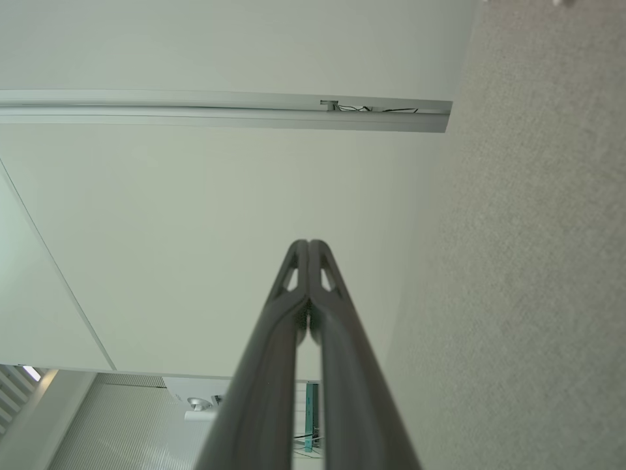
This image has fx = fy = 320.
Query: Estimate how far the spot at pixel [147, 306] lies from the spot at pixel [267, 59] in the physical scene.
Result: approx 82.4 cm
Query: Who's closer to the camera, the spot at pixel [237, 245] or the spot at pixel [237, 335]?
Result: The spot at pixel [237, 245] is nearer.
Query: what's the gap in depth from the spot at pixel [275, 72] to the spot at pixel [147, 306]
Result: Roughly 41.1 cm.
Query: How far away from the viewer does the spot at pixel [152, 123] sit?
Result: Maybe 65.7 cm.
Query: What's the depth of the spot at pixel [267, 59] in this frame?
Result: I'd estimate 58.2 cm.
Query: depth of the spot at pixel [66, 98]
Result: About 63.2 cm.
